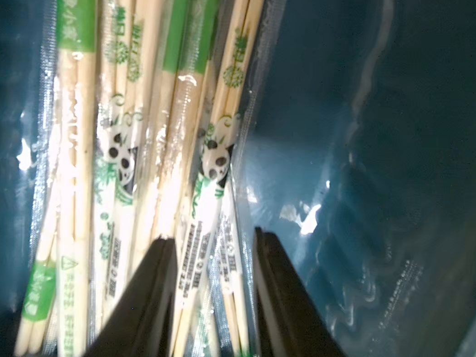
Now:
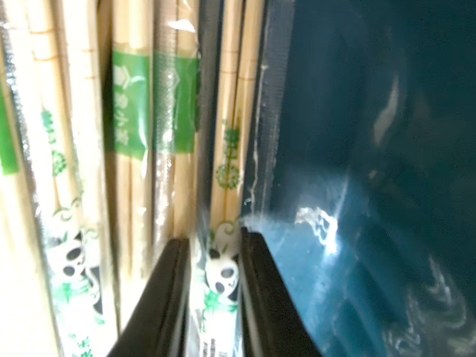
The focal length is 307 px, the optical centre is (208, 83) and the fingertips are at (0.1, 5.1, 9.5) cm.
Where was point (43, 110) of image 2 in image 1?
[119, 6]
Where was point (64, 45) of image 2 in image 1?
out of view
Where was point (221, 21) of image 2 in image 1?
out of view
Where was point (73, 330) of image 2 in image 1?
[105, 210]
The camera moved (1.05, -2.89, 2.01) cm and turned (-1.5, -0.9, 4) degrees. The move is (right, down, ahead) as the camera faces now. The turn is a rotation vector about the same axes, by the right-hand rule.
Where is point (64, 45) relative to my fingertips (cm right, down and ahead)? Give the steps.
Same point in image 1: out of view, so can't triangulate
Depth ~ 8.0 cm
Right of the camera = (x - centre x) * depth / focal length = (64 - 208) * 8.0 / 307 = -3.8 cm
Down from the camera = (y - centre y) * depth / focal length = (45 - 83) * 8.0 / 307 = -1.0 cm
Offset = (right, down, depth) - fingertips = (-3.8, -1.0, 8.0) - (0.1, 5.1, 9.5) = (-3.9, -6.1, -1.5) cm
Would closing now pinch that exact spot? no
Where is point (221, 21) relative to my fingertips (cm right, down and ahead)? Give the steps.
Same point in image 1: out of view, so can't triangulate
Depth ~ 8.8 cm
Right of the camera = (x - centre x) * depth / focal length = (221 - 208) * 8.8 / 307 = 0.4 cm
Down from the camera = (y - centre y) * depth / focal length = (21 - 83) * 8.8 / 307 = -1.8 cm
Offset = (right, down, depth) - fingertips = (0.4, -1.8, 8.8) - (0.1, 5.1, 9.5) = (0.3, -6.9, -0.7) cm
Would closing now pinch that exact spot? no
